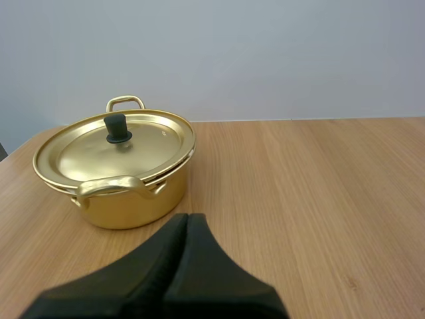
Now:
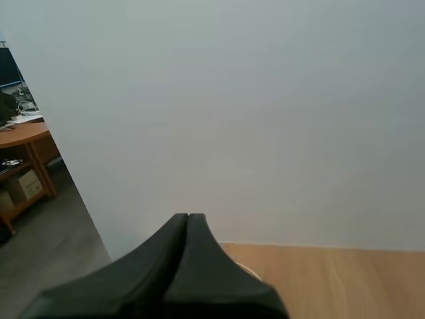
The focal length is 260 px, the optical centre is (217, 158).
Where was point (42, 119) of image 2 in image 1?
out of view
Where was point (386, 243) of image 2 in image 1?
[322, 111]
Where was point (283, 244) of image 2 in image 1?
[216, 119]
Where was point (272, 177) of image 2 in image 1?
[201, 20]
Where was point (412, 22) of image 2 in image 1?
out of view
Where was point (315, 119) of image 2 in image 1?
out of view
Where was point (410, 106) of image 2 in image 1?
out of view
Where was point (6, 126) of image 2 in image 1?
out of view
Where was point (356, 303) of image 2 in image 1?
[291, 154]
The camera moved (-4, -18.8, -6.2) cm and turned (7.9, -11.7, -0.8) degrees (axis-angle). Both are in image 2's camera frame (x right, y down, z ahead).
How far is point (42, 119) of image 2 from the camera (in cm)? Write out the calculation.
Same point in image 1: out of view, so can't triangulate
Depth ≈ 208.1 cm
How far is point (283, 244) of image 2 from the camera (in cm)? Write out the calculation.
Same point in image 1: (216, 119)
Lens distortion: small
With the camera's turn undone = (216, 119) rotated by (-7.9, 11.7, 0.8) degrees = (270, 155)
Shift in y = 155 − 244 = -89 px
Pixels from centre = 155 − 158 = -3 px
Depth = (focal length × move down − pixels from centre × move ahead) ÷ shift = (260 × (-18.8) − (-3) × (-6.2)) ÷ (-89) = (-4888 − 18.6) ÷ (-89) = -4906.6 ÷ (-89) = 55.1 cm
